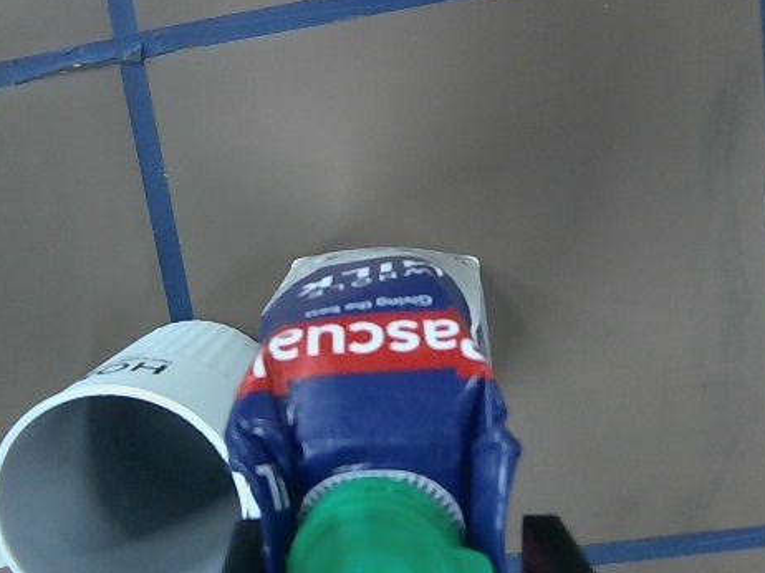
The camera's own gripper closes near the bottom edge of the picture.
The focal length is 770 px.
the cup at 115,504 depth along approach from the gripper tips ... 13.4 cm
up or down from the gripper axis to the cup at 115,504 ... down
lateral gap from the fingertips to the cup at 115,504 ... left by 10.0 cm
